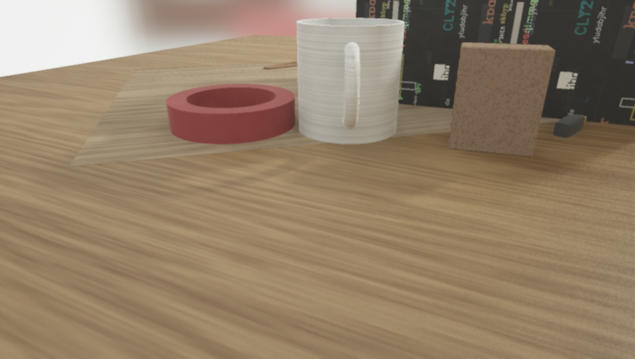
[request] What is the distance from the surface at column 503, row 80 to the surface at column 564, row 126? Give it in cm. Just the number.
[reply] 9
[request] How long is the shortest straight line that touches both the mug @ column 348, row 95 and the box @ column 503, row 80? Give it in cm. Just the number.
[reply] 4
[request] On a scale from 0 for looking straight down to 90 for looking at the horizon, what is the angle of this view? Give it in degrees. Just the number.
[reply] 66
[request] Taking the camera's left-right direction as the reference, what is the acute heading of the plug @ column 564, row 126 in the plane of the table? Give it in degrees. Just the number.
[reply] 43
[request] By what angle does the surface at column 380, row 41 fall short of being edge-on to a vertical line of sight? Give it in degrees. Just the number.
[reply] 0
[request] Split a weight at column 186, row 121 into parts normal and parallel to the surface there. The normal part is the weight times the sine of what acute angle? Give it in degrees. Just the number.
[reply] 0
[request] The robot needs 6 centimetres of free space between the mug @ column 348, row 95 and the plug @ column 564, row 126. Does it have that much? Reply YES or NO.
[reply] YES
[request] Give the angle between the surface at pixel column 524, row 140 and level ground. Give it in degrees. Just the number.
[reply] 90
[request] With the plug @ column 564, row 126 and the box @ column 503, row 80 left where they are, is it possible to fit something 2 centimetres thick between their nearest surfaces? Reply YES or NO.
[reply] YES
